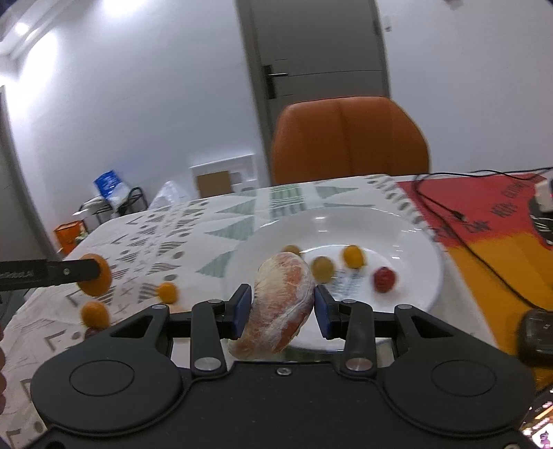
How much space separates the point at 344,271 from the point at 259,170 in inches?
59.80

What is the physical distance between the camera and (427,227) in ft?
0.898

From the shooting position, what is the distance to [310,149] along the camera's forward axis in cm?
69.4

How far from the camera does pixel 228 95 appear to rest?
1462 millimetres

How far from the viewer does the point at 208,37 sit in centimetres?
126.1

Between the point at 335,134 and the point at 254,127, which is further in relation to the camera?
the point at 254,127

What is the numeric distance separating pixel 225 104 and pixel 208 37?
0.493 meters

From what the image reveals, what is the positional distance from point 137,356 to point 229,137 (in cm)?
169.8

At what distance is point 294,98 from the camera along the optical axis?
146.8cm

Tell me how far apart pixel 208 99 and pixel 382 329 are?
1.718m

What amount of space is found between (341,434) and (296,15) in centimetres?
178.1

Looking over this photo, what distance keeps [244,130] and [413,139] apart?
1176 mm

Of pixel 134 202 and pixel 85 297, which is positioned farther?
pixel 134 202

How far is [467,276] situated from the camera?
0.225 m

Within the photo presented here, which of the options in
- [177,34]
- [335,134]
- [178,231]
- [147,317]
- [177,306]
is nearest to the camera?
[147,317]

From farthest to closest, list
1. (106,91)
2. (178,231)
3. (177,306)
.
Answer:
(106,91) > (178,231) > (177,306)

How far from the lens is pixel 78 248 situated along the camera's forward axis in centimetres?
44.1

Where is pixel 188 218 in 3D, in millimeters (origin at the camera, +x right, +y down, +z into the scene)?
(-177, -18, 457)

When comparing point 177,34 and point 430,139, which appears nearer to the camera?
point 430,139

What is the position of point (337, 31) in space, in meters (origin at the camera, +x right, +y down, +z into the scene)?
(0.332, -1.226, 1.235)

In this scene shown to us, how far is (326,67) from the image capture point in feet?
4.470

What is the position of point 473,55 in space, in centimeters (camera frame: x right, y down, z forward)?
(66.1, -60.4, 55.7)

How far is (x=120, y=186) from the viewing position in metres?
1.654
